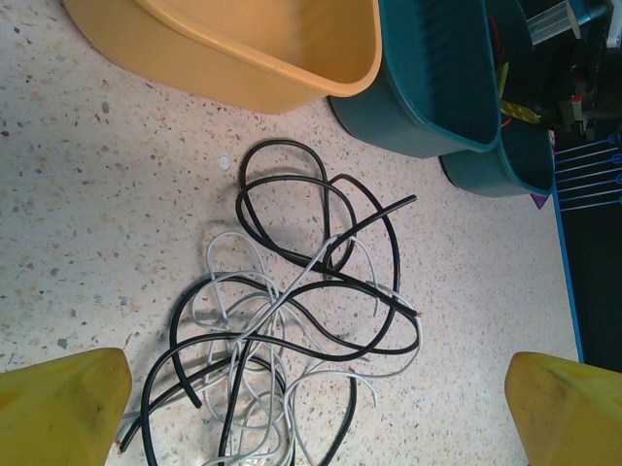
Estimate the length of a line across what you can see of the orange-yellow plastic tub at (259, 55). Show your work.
Actual span: about 14.1 cm
Opposite edges: (107, 56), (380, 56)
Span in the image = 380 - 107 = 273 px
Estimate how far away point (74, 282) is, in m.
0.155
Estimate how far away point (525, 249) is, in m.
0.522
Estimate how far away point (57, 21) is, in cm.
16.6
